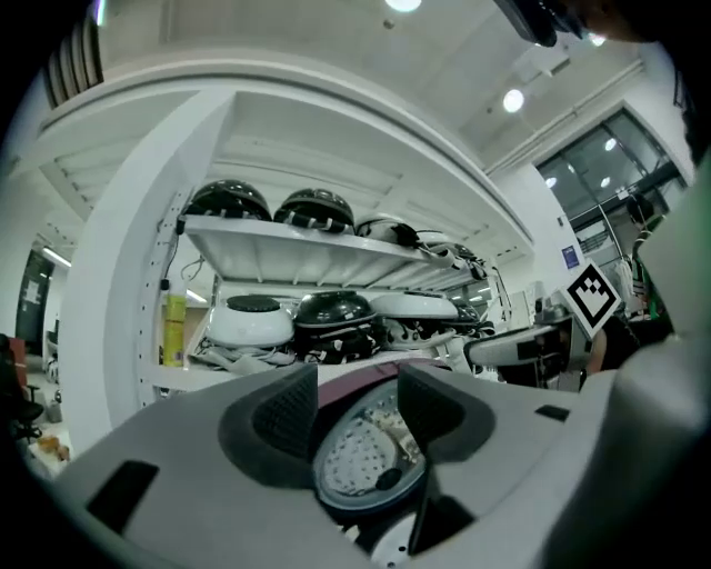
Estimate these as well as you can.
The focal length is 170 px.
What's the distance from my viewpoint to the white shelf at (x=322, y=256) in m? The depth is 0.702 metres.
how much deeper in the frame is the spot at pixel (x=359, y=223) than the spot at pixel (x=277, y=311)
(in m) Approximately 0.290 metres.
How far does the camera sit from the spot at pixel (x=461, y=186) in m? Maybe 1.259 metres.
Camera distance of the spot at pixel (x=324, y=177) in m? Roughly 1.403 metres from the viewpoint.
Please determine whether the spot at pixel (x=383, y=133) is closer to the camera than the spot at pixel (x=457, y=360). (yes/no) no
